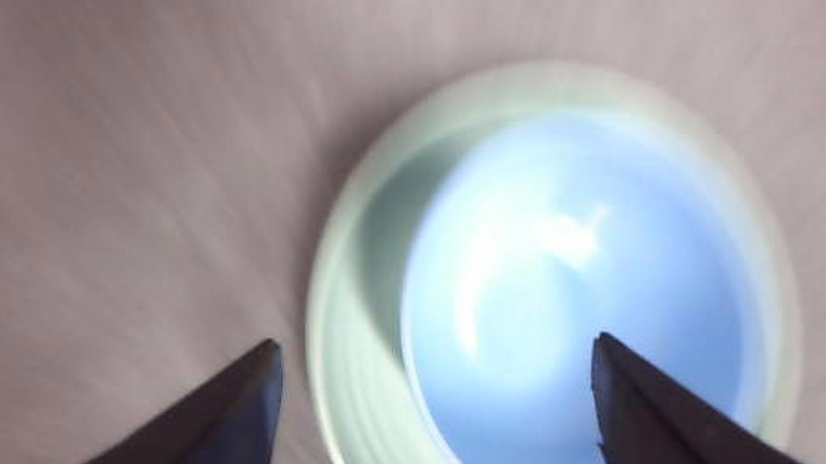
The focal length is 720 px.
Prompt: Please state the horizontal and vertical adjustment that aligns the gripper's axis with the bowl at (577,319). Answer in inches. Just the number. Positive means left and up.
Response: -2.3, -3.7

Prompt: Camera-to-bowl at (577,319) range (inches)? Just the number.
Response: 12.3

